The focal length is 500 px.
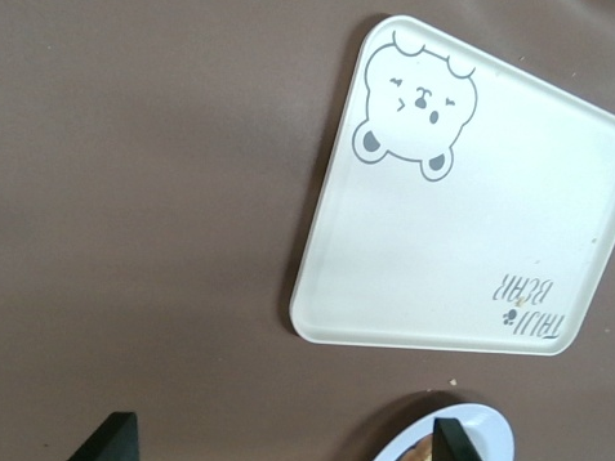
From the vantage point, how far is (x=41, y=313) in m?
0.333

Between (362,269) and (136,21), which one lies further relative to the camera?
(362,269)

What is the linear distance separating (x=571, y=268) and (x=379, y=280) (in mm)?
257

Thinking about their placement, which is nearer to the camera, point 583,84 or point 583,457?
point 583,84

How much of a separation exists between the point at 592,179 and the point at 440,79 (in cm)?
23.5

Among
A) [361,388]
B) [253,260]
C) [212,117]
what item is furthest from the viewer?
[361,388]

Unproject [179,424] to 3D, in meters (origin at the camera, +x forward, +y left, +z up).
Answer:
(0.398, 0.103, -0.157)

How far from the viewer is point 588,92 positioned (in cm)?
48.9

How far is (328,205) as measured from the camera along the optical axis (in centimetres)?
40.0

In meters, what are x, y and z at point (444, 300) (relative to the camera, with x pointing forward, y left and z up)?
(0.481, -0.133, -0.069)

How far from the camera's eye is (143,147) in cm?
33.3

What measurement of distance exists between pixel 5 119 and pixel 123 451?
0.780 feet

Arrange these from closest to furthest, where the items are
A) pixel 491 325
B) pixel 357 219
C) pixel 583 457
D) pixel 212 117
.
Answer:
pixel 212 117, pixel 357 219, pixel 491 325, pixel 583 457

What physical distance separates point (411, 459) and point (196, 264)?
30.8 cm

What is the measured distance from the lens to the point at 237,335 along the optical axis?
40.0 centimetres

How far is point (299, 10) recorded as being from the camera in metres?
0.352

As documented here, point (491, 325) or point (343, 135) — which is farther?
point (491, 325)

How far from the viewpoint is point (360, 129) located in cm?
39.4

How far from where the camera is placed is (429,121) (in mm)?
419

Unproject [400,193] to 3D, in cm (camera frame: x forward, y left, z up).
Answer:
(42.6, -7.9, 3.1)

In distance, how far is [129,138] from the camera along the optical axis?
328 mm

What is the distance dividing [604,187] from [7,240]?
0.559 metres

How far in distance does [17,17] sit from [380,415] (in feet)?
1.434
